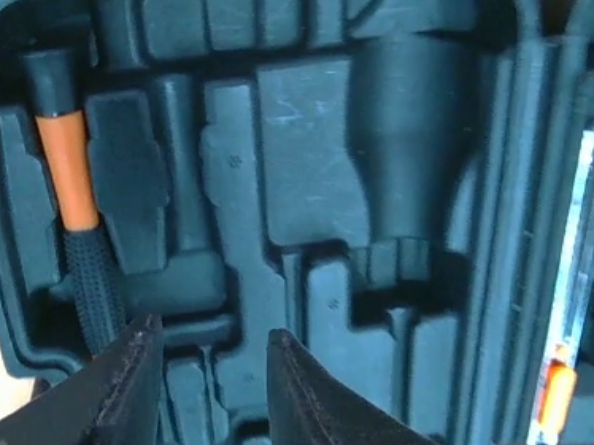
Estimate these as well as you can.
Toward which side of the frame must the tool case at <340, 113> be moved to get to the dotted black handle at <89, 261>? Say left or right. left
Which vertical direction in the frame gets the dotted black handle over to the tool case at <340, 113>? up
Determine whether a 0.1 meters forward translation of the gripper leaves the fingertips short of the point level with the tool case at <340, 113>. no
